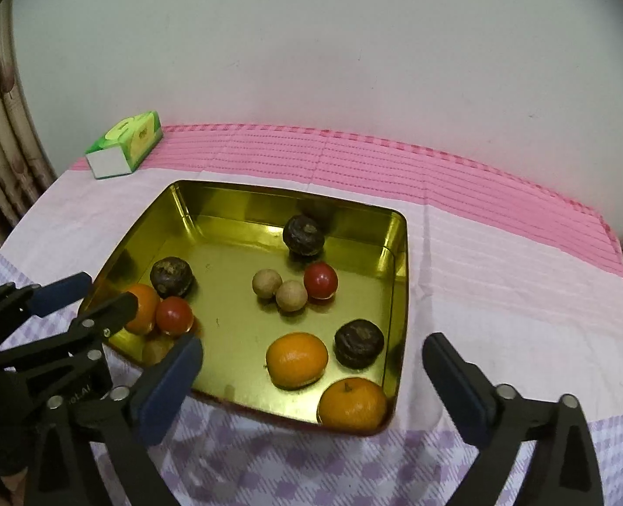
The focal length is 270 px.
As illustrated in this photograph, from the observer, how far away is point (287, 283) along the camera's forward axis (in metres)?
0.21

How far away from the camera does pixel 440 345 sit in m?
0.09

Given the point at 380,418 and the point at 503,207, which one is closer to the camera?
the point at 380,418

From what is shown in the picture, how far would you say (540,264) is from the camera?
0.25 meters

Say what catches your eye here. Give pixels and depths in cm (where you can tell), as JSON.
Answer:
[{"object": "green tissue box", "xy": [124, 145], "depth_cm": 32.4}, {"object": "pink-and-lilac cloth", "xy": [510, 267], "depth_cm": 24.8}, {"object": "gold tin tray", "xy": [395, 267]}]

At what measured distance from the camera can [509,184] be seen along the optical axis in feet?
1.15

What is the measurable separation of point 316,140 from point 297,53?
0.497 ft

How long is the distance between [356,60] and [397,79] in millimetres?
68

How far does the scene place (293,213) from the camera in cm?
25.7

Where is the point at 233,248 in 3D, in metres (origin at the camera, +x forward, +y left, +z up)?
(0.258, 0.077, 0.005)

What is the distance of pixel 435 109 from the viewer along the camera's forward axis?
0.35 m

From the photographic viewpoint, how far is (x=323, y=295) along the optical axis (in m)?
0.21

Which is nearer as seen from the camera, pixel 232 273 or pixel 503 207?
pixel 232 273

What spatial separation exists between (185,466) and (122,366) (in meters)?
0.10

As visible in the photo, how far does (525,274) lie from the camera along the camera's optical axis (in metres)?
0.24

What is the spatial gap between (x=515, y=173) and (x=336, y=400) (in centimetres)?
47.8

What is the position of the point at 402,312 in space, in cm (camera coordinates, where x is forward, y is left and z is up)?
(17.2, -6.1, -4.0)

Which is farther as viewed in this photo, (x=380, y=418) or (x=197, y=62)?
(x=197, y=62)
